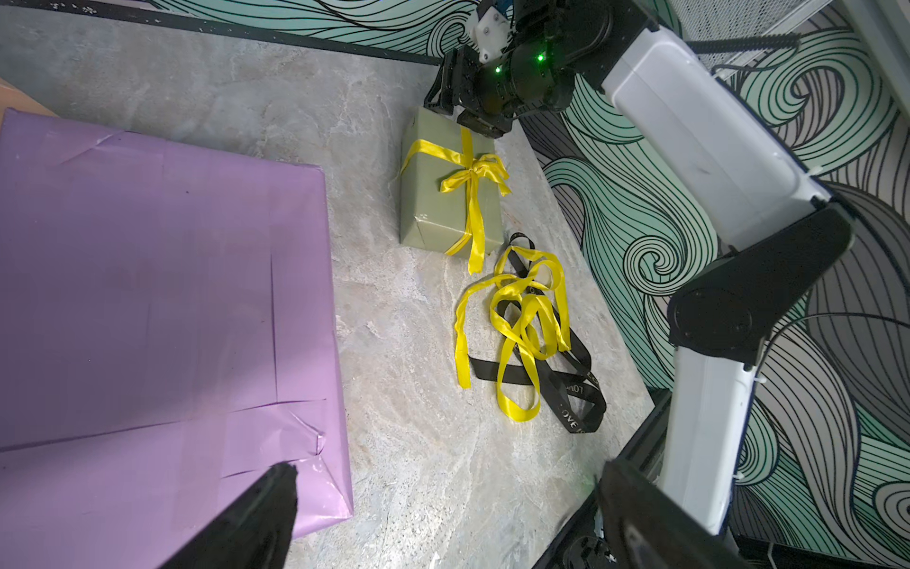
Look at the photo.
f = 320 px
Q: I'm aiming for the yellow ribbon at (x=488, y=167): left or right from here?
A: right
Q: What is the up/down distance the TCP must travel in the tool frame to align with the yellow ribbon at (x=488, y=167), in inches? A rough figure will do.
A: up by 1 in
Q: How far should I advance the hand so its fingertips are level with the olive-green box at (x=434, y=212), in inches? A rough figure will do.
A: roughly 14 in
Q: How far is the purple gift box at (x=172, y=380) from the end of the gripper fingers, in inches? A rough figure will do.
A: roughly 7 in
Q: From the tips of the fingers, how far forward along the approach axis is the yellow ribbon at (x=488, y=167), in inches? A rough figure will do.
A: roughly 17 in
Q: Should you shift left or right to be lined up with the olive-green box at (x=434, y=212)?
A: left
